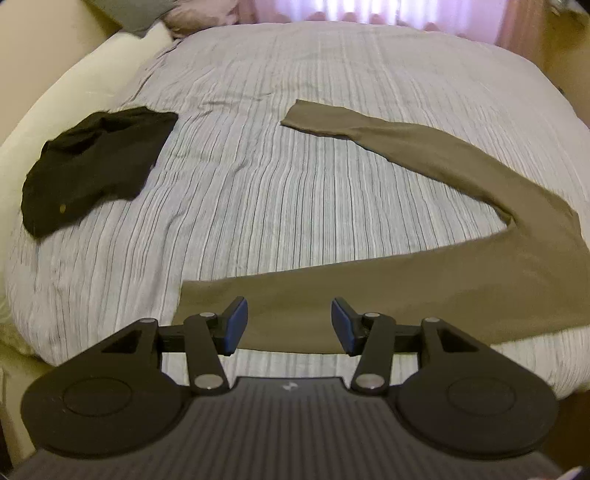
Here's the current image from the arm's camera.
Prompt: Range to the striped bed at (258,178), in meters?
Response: 0.527

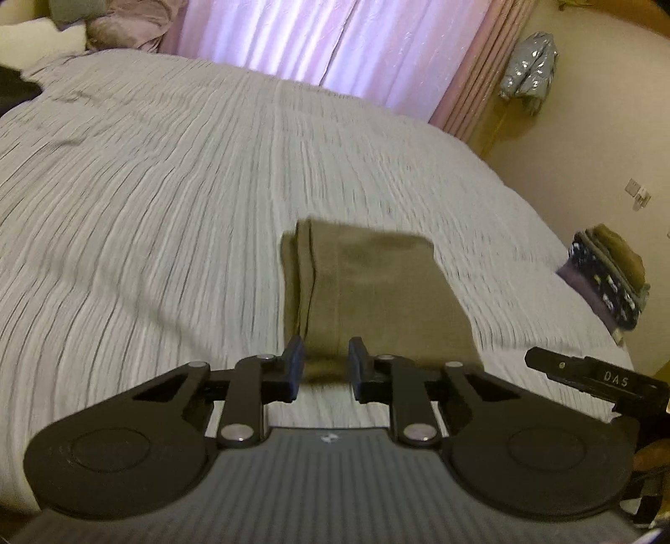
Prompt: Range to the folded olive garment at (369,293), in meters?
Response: 0.295

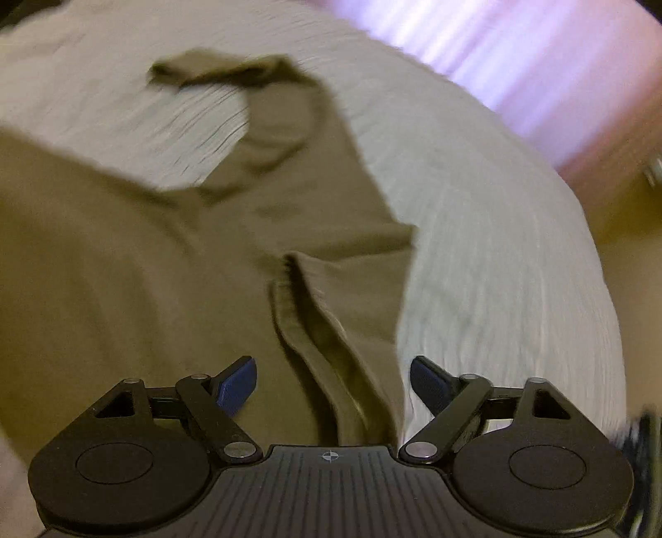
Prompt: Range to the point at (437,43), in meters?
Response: 1.108

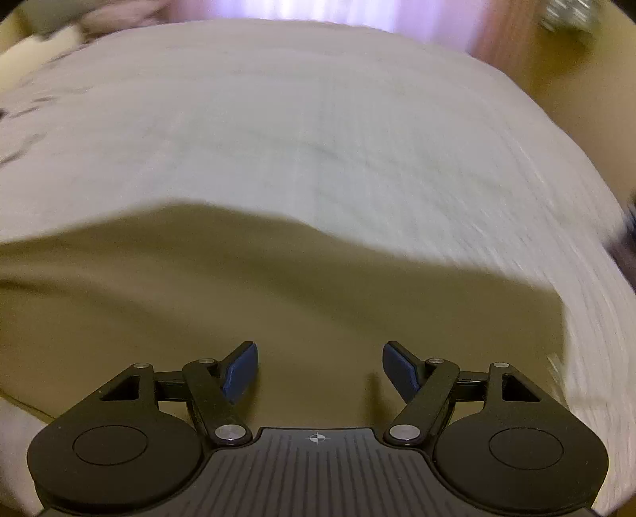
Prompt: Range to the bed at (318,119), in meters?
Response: 0.384

